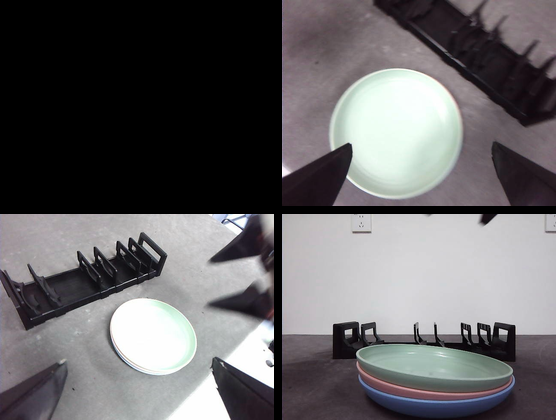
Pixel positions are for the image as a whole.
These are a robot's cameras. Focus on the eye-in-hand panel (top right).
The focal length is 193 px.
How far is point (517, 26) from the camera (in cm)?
45.2
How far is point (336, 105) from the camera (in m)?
0.334
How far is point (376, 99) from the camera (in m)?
0.334
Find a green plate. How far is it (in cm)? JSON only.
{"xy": [395, 133], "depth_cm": 32.7}
